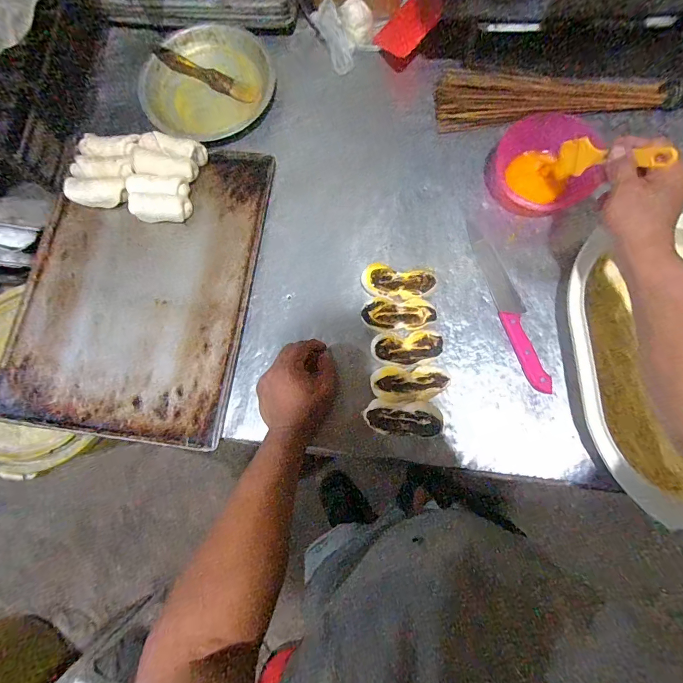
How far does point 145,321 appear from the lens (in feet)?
1.74

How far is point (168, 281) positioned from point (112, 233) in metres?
0.12

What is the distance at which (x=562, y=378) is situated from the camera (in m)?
0.49

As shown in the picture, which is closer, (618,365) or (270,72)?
(618,365)

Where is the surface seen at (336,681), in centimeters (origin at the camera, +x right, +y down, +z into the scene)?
(-0.3, 24.2, 26.3)

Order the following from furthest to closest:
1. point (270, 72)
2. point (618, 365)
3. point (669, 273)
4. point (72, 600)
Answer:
point (72, 600)
point (270, 72)
point (618, 365)
point (669, 273)

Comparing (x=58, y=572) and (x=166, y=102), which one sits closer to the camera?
(x=166, y=102)

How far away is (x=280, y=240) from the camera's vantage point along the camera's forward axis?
1.841 ft

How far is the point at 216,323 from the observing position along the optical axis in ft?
1.74

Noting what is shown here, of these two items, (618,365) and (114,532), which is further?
(114,532)

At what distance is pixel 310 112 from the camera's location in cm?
60.4

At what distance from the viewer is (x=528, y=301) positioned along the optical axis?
20.59 inches

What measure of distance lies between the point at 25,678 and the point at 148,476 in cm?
59.6

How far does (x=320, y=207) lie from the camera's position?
570mm

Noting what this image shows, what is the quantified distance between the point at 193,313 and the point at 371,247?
0.28 m

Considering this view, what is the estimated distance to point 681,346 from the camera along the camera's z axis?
1.097 feet

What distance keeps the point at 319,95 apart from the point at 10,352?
24.02 inches

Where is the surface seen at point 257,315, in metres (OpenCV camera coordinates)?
(-0.121, -0.037, 0.536)

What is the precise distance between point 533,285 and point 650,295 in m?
0.18

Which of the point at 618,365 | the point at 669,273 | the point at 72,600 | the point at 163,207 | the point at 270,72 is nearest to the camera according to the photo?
the point at 669,273

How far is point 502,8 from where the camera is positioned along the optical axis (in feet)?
1.56

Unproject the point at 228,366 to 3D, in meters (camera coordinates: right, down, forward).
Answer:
(-0.158, 0.034, 0.518)

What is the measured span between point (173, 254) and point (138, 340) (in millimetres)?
136
